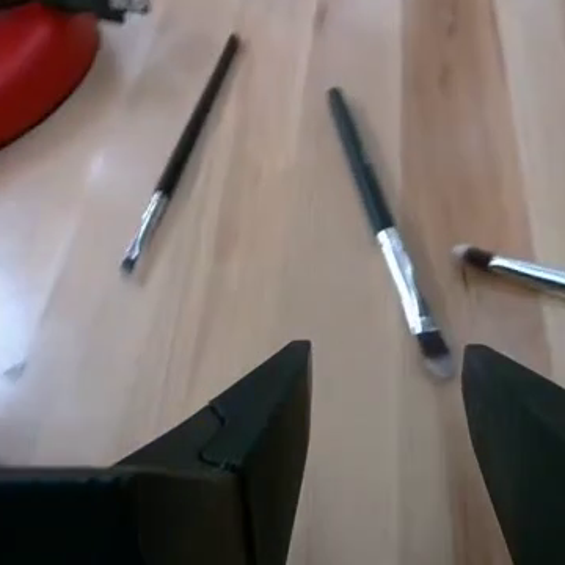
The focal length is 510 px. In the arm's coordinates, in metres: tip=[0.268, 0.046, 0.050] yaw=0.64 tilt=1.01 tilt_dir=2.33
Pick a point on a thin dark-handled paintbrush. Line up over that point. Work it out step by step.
Thin dark-handled paintbrush: pixel (156, 211)
Where the gripper would land: (410, 443)
Offset right in the picture ≈ -0.093 m
Offset up in the picture ≈ 0.095 m
Picture right, in the arm's axes = (cos(yaw), sin(yaw)) = (cos(0.64), sin(0.64)) = (0.802, 0.597)
Picture up, in the arm's axes = (-sin(yaw), cos(yaw)) = (-0.597, 0.802)
Move = offset right * picture right + offset up * picture up = -0.093 * (0.802, 0.597) + 0.095 * (-0.597, 0.802) = (-0.131, 0.021) m
New position = tip + move = (0.268, 0.046) + (-0.131, 0.021) = (0.137, 0.067) m
Length of the move = sqrt((-0.131)^2 + 0.021^2) = 0.133 m
Already lined up (within 0.02 m)? 0.133 >= 0.02, so no
